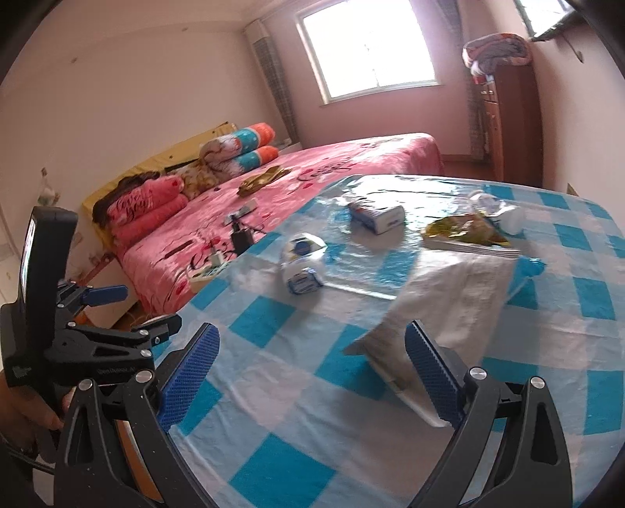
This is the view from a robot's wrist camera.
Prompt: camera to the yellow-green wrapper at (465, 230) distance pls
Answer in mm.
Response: The distance from the camera to the yellow-green wrapper at (465, 230) is 209 mm.

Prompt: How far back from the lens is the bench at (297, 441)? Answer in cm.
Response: The z-distance from the camera to the bench at (297, 441) is 12.7 cm.

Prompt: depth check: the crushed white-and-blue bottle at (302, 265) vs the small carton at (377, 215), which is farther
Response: Checking the crushed white-and-blue bottle at (302, 265) against the small carton at (377, 215), the farther from the camera turns out to be the small carton.

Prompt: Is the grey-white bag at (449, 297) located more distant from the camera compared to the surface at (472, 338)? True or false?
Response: True.

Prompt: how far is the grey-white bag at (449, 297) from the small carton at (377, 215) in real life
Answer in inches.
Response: distance from the small carton at (377, 215) to the grey-white bag at (449, 297) is roughly 6.6 in

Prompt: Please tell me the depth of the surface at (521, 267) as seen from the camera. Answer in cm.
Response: The distance from the camera to the surface at (521, 267) is 17.8 cm.

